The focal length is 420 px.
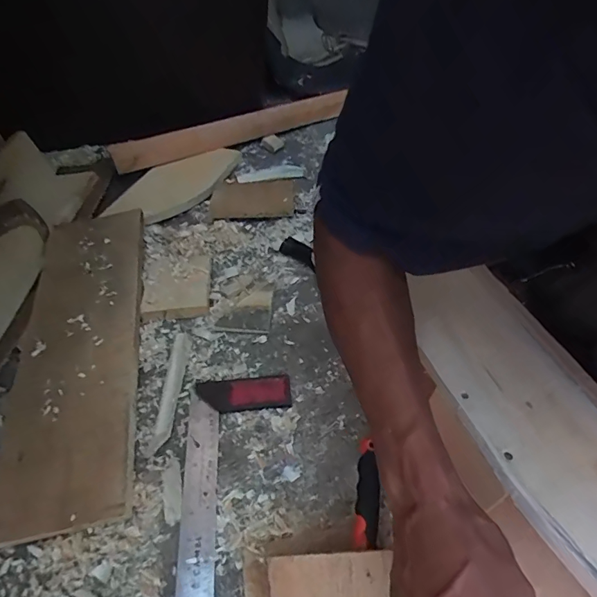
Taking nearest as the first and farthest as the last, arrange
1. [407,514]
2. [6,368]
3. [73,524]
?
[407,514]
[73,524]
[6,368]

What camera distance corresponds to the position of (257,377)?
0.560m

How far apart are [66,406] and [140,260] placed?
9.65 inches

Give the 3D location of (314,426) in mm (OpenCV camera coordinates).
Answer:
(20, 157, 519)

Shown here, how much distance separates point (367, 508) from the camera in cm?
41.3

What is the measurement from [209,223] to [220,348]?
0.276m

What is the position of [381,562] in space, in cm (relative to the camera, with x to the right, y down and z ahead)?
(7.3, 22.9, 36.8)

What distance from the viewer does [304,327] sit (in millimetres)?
613

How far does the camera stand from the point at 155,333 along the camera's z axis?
0.615 metres

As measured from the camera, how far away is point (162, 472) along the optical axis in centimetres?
48.6

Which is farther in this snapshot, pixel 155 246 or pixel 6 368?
pixel 155 246

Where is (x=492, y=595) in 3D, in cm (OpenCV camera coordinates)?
(11.4, 17.4, 24.8)

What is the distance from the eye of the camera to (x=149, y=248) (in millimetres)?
732

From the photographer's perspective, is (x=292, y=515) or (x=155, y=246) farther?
(x=155, y=246)

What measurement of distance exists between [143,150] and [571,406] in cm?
81.9

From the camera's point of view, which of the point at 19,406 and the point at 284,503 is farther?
the point at 19,406

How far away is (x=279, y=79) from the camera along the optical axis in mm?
1057

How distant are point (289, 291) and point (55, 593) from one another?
448mm

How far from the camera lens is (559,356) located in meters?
0.372

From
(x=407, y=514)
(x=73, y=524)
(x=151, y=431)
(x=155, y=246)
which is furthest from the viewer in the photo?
(x=155, y=246)

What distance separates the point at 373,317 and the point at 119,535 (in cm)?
36.4

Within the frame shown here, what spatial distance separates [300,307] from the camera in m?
0.637

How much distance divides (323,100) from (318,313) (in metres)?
0.609
